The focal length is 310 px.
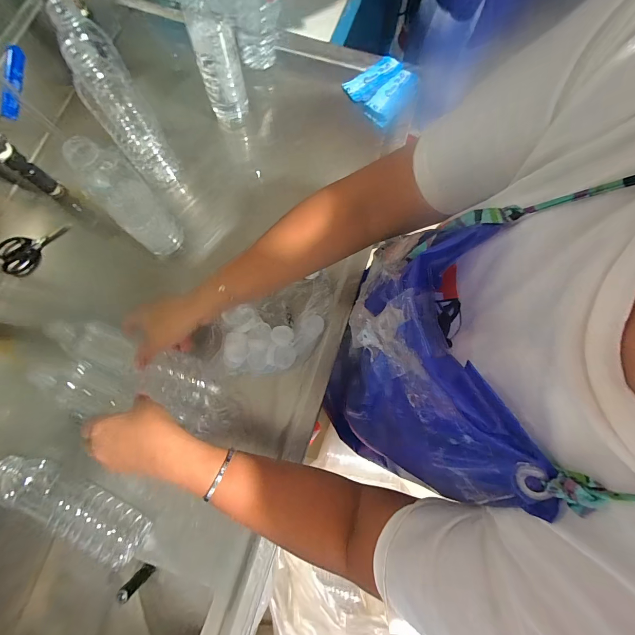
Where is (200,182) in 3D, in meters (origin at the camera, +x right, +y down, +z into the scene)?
(-0.199, -0.230, 0.531)

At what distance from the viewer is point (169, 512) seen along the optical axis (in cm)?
44.3

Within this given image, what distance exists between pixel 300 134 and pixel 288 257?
346 mm

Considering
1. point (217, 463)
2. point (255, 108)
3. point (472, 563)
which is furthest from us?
point (255, 108)

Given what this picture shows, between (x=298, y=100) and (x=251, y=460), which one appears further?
(x=298, y=100)

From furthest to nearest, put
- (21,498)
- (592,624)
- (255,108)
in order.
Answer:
(255,108)
(21,498)
(592,624)

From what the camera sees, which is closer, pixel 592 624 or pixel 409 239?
pixel 592 624

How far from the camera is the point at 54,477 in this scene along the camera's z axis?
1.391 ft

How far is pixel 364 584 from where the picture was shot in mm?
276

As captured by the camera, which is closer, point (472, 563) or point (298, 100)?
point (472, 563)

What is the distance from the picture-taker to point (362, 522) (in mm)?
312

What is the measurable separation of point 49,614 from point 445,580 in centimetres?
100.6

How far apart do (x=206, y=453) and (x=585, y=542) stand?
28.6 centimetres

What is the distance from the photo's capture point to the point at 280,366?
0.461 metres

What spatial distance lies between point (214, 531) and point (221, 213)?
480 millimetres

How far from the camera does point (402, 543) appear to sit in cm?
22.1

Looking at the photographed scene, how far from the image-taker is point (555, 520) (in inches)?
5.59

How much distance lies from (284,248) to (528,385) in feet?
0.836

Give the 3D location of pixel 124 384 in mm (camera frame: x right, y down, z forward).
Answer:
(-250, 86, 403)

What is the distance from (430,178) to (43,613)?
1148 mm

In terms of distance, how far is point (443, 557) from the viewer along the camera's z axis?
19.1 cm

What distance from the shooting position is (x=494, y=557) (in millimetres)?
166

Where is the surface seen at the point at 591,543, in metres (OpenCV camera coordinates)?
(0.113, 0.093, 0.129)
